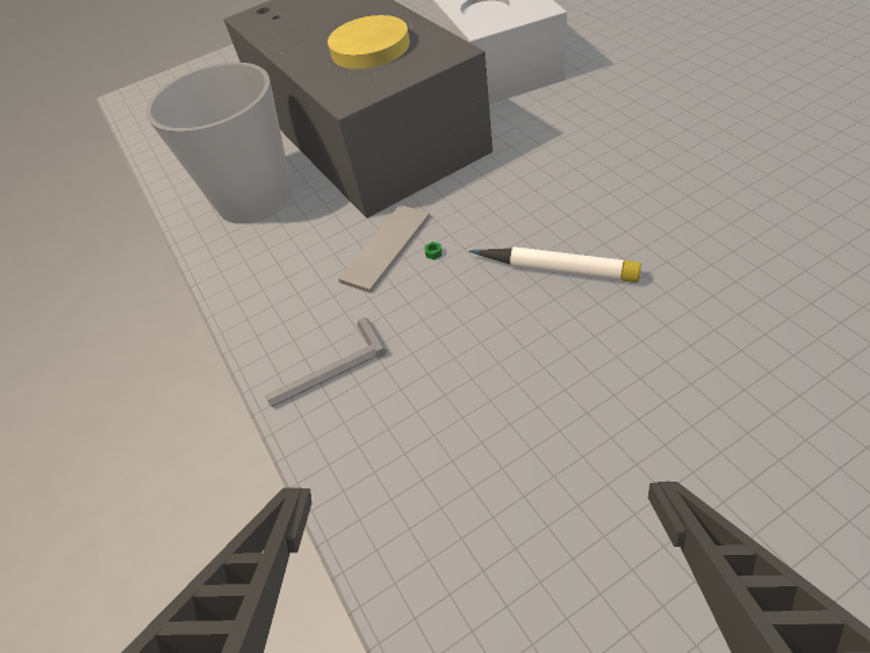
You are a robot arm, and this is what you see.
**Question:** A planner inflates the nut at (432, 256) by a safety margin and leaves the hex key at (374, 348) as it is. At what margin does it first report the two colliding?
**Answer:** Approximately 57 mm

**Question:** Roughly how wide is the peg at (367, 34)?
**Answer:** Approximately 52 mm

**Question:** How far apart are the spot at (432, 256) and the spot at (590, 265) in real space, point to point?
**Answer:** Approximately 92 mm

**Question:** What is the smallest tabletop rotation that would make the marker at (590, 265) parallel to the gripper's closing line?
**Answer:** Approximately 19°

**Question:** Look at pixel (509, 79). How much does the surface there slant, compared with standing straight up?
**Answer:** Approximately 0°

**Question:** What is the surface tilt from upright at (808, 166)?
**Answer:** Approximately 90°

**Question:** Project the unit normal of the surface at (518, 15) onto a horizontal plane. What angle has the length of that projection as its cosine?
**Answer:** Approximately 90°

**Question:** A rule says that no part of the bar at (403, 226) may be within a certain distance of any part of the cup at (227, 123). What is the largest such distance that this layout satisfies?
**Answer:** Approximately 78 mm

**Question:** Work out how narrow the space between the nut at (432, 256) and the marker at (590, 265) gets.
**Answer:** Approximately 17 mm

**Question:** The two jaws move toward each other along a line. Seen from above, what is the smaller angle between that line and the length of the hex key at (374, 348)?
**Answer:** Approximately 26°

